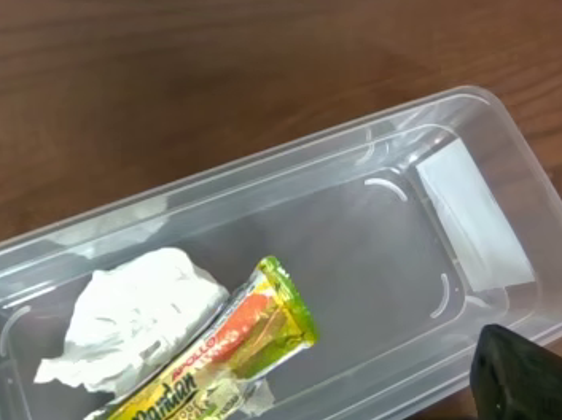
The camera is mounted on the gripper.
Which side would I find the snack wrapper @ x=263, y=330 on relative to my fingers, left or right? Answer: right
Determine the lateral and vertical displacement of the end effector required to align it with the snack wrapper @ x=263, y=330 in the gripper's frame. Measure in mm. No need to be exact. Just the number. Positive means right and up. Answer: (30, -117)
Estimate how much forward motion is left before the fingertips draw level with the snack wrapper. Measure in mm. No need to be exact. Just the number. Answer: 152
